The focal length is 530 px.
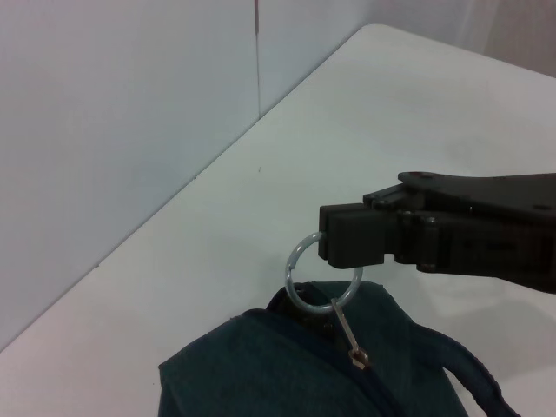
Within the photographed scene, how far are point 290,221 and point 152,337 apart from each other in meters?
0.159

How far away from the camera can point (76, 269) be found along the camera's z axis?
43.3 centimetres

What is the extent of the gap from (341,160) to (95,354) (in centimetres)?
29.3

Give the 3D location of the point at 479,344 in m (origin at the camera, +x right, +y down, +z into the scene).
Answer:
(0.156, 0.101, 0.403)

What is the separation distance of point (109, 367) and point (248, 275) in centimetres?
12.7

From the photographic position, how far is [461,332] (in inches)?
16.16

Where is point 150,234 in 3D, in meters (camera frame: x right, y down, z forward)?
(-0.108, 0.021, 0.470)

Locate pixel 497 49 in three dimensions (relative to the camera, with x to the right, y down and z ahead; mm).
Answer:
(441, -316, 1048)

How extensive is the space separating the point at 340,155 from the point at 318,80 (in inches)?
5.21

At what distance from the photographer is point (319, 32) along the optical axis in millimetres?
604

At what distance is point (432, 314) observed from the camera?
42.0 cm

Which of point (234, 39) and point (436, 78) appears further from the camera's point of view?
point (436, 78)

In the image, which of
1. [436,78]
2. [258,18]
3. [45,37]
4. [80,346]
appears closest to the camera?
[45,37]

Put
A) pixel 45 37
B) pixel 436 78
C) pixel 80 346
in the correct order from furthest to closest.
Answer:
pixel 436 78 > pixel 80 346 > pixel 45 37

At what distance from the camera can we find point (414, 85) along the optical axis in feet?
2.044

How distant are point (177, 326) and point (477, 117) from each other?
394 mm

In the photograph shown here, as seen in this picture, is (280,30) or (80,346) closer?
(80,346)

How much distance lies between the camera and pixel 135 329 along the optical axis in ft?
1.340

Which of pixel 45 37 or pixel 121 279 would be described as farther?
pixel 121 279

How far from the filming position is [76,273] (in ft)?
1.432

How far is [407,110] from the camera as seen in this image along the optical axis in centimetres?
59.1

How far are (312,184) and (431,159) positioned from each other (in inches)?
5.04

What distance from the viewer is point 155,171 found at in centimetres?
46.3
